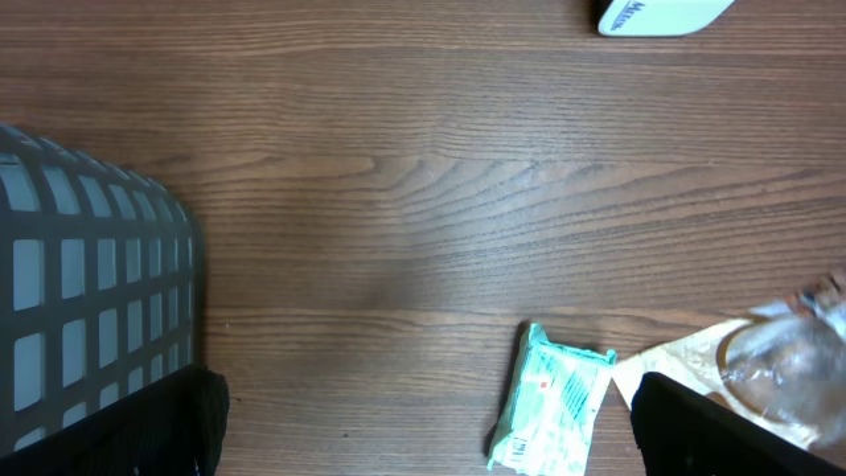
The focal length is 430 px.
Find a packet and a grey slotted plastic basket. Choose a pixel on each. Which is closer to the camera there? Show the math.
Packet: pixel (562, 374), depth ~ 32.5 cm
Grey slotted plastic basket: pixel (101, 238), depth ~ 19.6 cm
Depths: 19.6 < 32.5
Closer to the camera: grey slotted plastic basket
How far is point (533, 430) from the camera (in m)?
0.333
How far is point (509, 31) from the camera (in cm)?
34.6
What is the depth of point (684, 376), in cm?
36.0
